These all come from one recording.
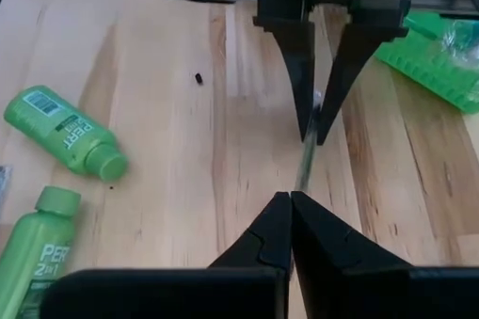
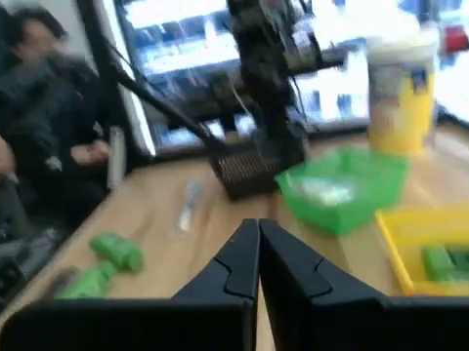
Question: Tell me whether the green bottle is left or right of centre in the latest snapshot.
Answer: Left.

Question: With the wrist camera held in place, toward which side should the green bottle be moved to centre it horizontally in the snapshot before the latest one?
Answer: Right.

